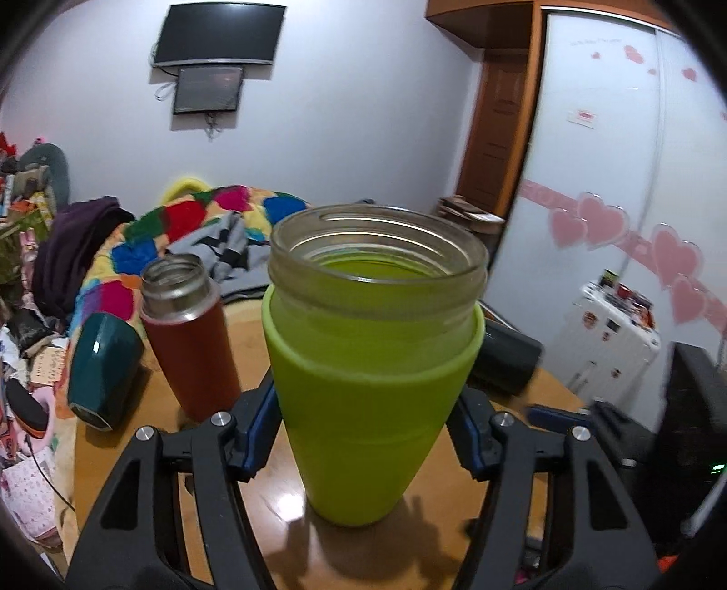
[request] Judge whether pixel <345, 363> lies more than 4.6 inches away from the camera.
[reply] nope
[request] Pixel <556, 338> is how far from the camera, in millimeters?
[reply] It's roughly 799 millimeters from the lens.
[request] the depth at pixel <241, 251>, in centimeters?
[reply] The depth is 64.2 centimeters.
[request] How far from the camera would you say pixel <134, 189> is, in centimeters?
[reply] 118.1 centimeters, roughly.
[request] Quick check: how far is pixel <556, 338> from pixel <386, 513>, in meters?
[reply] Close to 0.936 meters.
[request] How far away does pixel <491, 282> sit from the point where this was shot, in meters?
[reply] It's about 1.538 meters away.
